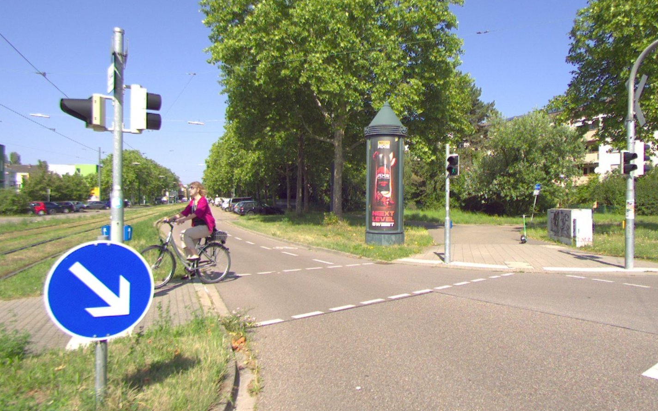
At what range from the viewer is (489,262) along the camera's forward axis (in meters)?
12.6

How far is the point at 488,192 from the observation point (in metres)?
38.0

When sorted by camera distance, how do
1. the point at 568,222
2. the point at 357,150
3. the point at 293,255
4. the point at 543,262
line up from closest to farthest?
1. the point at 543,262
2. the point at 293,255
3. the point at 568,222
4. the point at 357,150

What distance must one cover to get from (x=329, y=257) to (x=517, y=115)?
91.6 ft

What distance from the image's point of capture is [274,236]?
19970 millimetres

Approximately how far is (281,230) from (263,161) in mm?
23178

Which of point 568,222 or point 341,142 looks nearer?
point 568,222

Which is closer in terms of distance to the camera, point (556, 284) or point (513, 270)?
point (556, 284)

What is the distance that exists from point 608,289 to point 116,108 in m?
8.67

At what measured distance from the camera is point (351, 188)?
53.0 m

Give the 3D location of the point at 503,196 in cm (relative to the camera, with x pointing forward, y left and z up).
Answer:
(3893, -1504, 73)

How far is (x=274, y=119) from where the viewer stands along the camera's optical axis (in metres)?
25.7

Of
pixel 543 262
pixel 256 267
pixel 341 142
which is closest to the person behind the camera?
pixel 256 267

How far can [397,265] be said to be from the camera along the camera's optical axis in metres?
11.9

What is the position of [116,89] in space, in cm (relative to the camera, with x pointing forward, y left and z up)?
(626, 283, 149)

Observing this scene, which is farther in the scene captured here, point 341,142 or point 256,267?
point 341,142

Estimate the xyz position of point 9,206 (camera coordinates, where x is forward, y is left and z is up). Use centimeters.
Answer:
(4662, 3127, -5)

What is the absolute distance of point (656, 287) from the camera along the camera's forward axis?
843 cm

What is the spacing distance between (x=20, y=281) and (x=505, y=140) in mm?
33069

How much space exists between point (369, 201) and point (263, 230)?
7331mm

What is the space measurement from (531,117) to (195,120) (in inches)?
1115

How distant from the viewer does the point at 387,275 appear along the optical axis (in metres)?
10.00

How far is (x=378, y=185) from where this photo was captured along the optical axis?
17097 mm
